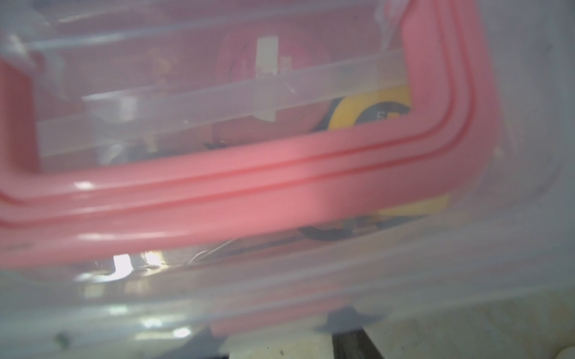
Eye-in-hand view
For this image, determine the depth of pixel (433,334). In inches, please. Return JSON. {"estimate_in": 5.9}
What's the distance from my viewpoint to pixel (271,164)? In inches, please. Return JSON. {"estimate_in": 2.4}
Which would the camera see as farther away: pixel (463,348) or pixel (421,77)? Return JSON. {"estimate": "pixel (463,348)"}
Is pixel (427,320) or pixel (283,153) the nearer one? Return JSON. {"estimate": "pixel (283,153)"}
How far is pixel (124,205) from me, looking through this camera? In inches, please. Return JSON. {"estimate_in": 2.2}
